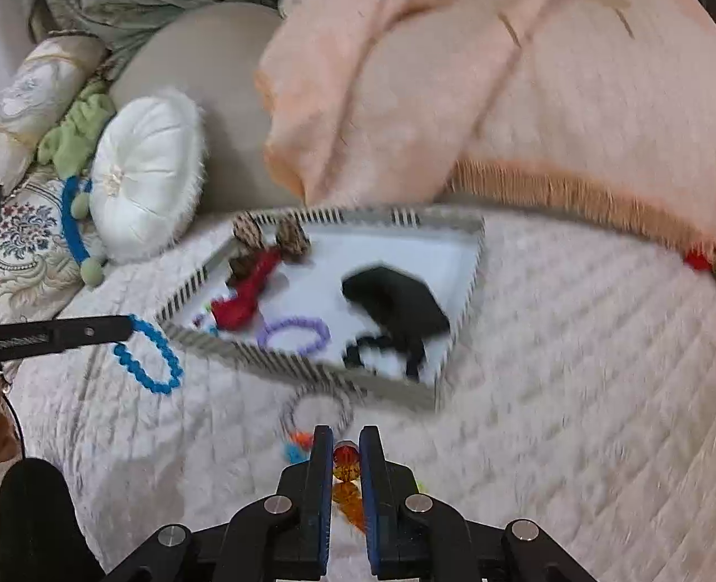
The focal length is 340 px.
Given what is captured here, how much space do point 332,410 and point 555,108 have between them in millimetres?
418

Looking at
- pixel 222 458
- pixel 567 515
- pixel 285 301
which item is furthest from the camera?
pixel 285 301

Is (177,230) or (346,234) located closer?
(346,234)

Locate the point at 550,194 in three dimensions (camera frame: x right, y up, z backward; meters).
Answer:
(0.249, 0.134, -0.386)

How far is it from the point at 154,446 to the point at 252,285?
0.662 ft

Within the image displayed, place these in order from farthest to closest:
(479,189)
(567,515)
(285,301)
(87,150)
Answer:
(87,150), (479,189), (285,301), (567,515)

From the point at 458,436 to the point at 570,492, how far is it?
92mm

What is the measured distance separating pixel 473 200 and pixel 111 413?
0.530 m

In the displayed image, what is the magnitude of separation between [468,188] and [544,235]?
0.119m

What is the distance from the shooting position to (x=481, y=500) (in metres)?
0.176

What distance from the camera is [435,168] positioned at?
1.407ft

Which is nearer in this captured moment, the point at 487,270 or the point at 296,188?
the point at 487,270

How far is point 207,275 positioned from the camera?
427mm

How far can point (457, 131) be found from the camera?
38.4 centimetres

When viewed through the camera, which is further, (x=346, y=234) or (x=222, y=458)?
(x=346, y=234)

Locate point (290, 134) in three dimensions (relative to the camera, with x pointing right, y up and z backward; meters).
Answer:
(-0.098, 0.243, -0.483)

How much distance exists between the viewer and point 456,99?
0.366 metres

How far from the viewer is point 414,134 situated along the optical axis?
0.418 meters

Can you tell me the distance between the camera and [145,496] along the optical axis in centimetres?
21.1

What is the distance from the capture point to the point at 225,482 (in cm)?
21.6

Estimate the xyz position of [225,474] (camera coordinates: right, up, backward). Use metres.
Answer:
(-0.101, -0.138, -0.222)

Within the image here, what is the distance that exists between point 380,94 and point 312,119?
10.6 cm

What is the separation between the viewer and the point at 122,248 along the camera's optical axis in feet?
1.980
